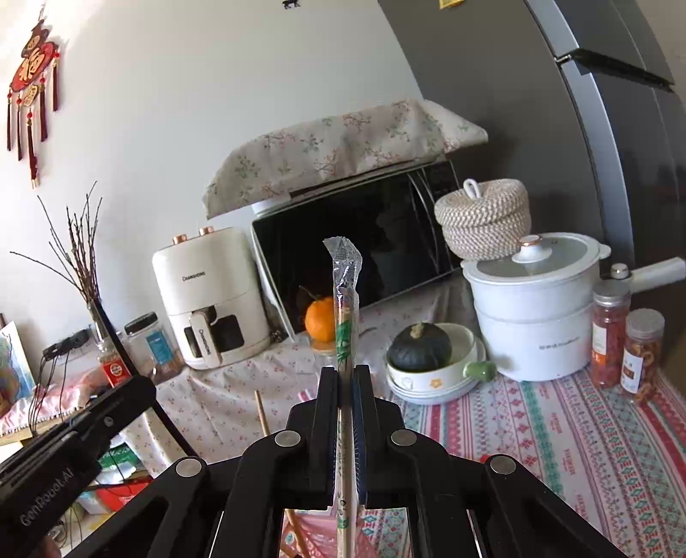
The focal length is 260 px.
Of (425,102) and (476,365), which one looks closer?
(476,365)

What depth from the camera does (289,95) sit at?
0.864 meters

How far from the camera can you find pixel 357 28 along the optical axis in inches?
33.54

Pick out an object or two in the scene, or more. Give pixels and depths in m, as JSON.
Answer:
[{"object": "striped tablecloth", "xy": [579, 433], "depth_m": 0.291}, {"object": "dark squash", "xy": [420, 345], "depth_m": 0.484}]

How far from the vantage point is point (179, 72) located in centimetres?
76.0

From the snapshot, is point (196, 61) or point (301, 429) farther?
point (196, 61)

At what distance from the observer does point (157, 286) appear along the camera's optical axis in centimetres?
85.8

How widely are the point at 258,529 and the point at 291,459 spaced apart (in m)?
0.026

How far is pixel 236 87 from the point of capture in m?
0.822

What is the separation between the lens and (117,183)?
2.526 feet

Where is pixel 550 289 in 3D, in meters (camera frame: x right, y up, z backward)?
(0.273, -0.002, -0.353)

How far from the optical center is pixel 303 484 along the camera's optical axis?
65 mm

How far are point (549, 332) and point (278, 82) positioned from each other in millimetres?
1006

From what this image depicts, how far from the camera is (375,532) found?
0.931 ft

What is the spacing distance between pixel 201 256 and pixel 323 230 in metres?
0.271

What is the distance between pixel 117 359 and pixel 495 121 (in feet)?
3.676

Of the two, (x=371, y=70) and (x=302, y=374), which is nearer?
(x=302, y=374)

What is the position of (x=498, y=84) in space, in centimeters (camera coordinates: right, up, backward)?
(38.2, 50.5, -59.1)
